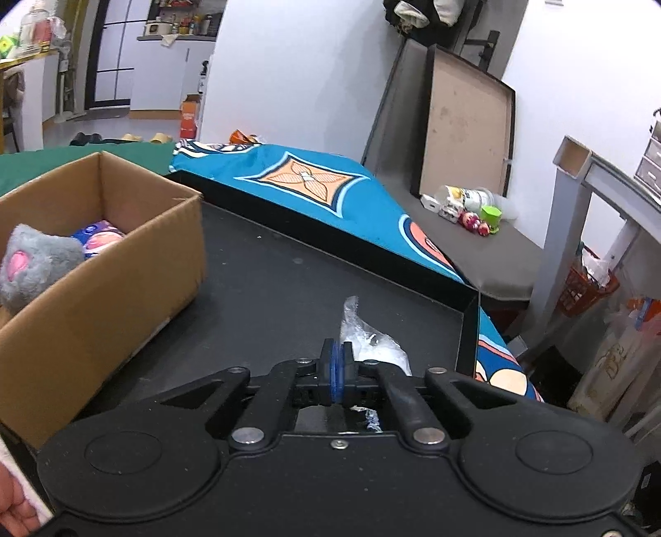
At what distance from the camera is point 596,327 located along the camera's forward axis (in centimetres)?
52.3

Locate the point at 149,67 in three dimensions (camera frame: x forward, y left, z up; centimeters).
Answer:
(177.8, 159.4, 171.1)

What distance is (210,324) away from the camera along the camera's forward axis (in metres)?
0.235

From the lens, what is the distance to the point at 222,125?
4.423ft

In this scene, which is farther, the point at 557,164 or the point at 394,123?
the point at 394,123

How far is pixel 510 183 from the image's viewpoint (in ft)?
2.695

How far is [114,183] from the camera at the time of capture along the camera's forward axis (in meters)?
0.223

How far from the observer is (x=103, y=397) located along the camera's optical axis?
15.4cm

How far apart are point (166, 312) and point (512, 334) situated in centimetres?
65.2

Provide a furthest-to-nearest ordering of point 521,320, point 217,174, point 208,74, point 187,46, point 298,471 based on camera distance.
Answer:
point 187,46, point 208,74, point 521,320, point 217,174, point 298,471

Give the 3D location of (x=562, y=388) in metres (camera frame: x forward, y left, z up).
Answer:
(0.535, -0.513, -0.268)

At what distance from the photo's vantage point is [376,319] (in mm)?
284

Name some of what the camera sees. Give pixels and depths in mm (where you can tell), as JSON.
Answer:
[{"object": "box", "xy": [95, 289], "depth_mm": 130}, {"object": "grey table leg", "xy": [566, 231], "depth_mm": 314}, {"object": "tray floor", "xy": [289, 281], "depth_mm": 299}, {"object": "clear plastic bag", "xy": [374, 345]}]

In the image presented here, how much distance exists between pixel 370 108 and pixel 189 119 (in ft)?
4.054

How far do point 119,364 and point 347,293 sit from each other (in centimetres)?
21.4

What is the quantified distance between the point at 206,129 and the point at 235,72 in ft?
1.067

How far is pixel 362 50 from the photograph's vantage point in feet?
4.213

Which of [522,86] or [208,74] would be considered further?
[208,74]
